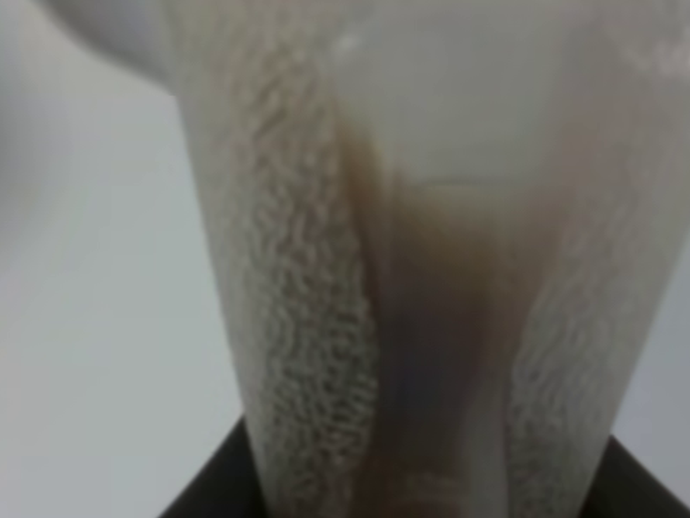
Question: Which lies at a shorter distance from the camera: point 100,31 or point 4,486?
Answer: Going with point 4,486.

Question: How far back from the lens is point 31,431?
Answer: It's about 24.5 centimetres away.

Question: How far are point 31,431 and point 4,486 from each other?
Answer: The distance is about 1.6 centimetres.

